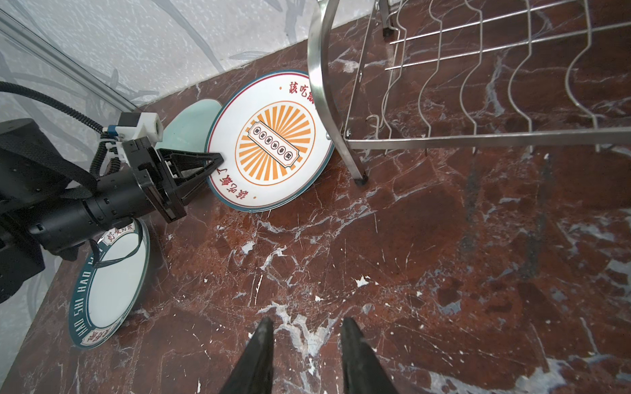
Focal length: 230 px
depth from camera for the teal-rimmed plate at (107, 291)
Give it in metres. About 0.386 metres.
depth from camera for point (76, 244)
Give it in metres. About 0.241 metres.
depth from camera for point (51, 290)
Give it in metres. About 0.479 metres.
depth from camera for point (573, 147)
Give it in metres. About 0.209 metres.
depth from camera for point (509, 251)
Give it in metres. About 0.199 metres.
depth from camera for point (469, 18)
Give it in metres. About 0.301 metres.
